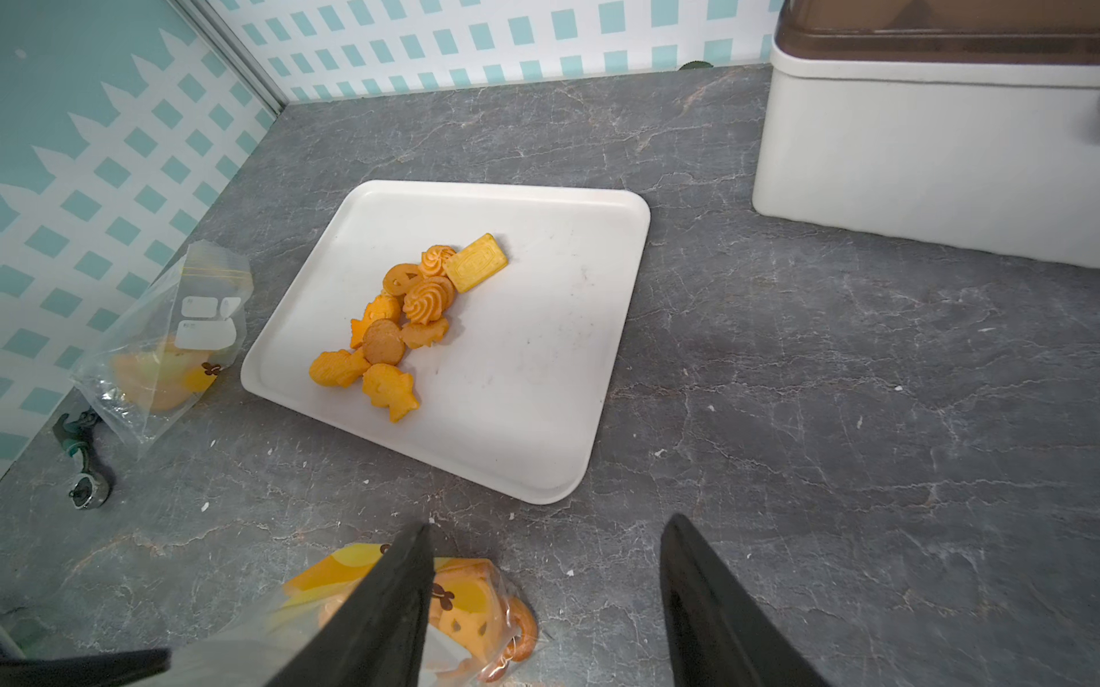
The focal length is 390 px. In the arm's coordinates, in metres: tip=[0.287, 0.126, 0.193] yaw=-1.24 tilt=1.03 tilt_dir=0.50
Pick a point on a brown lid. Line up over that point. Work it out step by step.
Brown lid: pixel (827, 32)
Where the gripper would land: (619, 572)
Gap right in the image ≈ 0.150 m
Gap up in the image ≈ 0.233 m
Image right, in the arm's axes = (cos(yaw), sin(yaw)) = (cos(-1.24), sin(-1.24)) = (0.325, -0.946)
Image up, in the arm's axes = (-sin(yaw), cos(yaw)) = (0.946, 0.325)
Move = gap right · image right + gap up · image up = 0.150 · (0.325, -0.946) + 0.233 · (0.946, 0.325) = (0.269, -0.066) m
Target = tip + move = (0.287, 0.126) + (0.269, -0.066) = (0.556, 0.060) m
Length of the move = √(0.269² + (-0.066)²) = 0.277 m
Lined up to begin with (within 0.02 m)? 0.277 ≥ 0.02, so no
